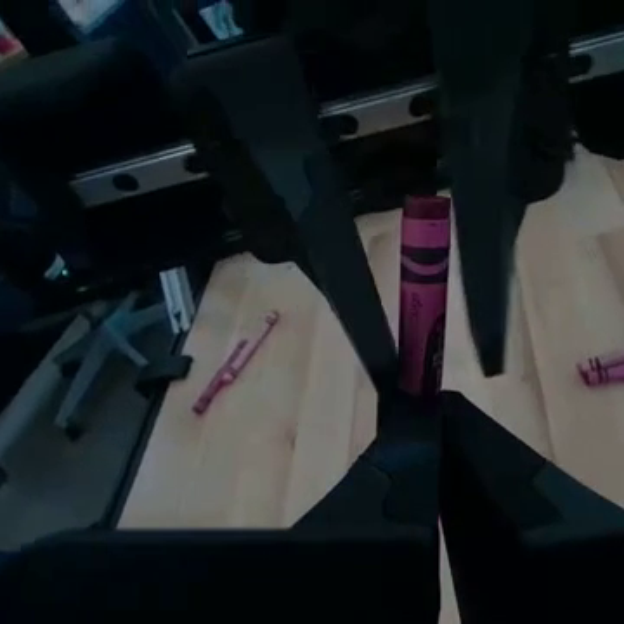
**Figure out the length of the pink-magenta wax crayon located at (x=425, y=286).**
Around 3 centimeters

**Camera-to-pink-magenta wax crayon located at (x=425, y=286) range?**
Around 10 centimeters

